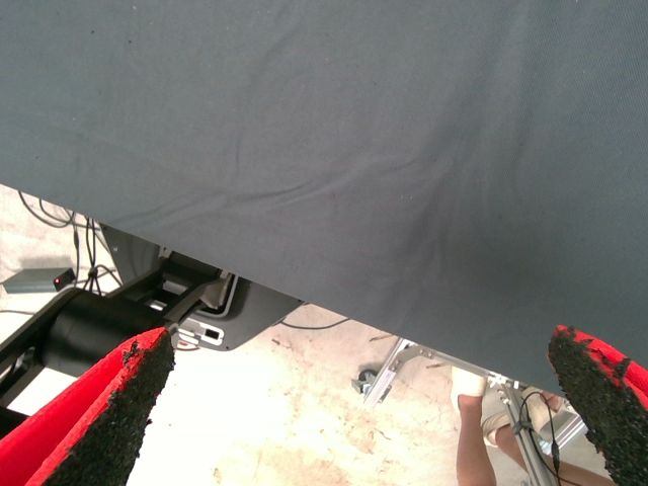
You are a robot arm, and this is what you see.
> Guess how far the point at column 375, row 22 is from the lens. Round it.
approximately 0.25 m
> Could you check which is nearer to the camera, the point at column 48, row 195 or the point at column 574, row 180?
the point at column 574, row 180
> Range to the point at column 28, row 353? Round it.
approximately 0.53 m
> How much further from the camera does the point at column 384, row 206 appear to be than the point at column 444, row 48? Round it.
approximately 0.05 m
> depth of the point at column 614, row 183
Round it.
approximately 0.27 m
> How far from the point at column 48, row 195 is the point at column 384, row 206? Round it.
approximately 0.27 m
